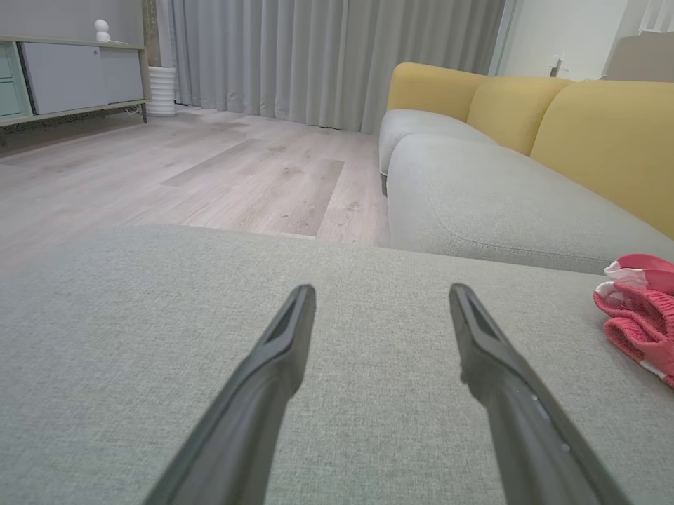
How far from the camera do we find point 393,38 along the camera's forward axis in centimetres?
313.6

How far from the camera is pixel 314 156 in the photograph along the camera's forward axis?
2.337m

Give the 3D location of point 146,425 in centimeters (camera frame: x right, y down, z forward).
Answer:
(-9.7, 8.8, 18.1)

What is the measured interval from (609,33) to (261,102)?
2.882 m

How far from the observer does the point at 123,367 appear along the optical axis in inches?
8.45

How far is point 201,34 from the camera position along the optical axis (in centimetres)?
329.8

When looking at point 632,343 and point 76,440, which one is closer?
point 76,440

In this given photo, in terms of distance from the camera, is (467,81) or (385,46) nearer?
(467,81)

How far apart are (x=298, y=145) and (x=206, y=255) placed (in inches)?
92.01

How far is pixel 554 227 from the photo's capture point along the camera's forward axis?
22.70 inches

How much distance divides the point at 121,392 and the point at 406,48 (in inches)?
142.91

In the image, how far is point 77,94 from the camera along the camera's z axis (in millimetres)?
1988

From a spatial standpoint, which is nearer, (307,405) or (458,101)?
(307,405)

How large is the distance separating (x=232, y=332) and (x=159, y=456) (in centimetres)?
8.9

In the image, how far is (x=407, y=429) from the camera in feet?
0.590

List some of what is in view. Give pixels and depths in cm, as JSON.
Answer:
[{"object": "low cabinet", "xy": [1, 78], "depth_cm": 157.8}, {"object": "pale wooden floor", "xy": [140, 176], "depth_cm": 162.5}]

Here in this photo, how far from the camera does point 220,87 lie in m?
3.473

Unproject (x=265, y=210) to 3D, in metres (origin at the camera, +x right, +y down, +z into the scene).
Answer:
(-0.280, -0.168, 1.428)
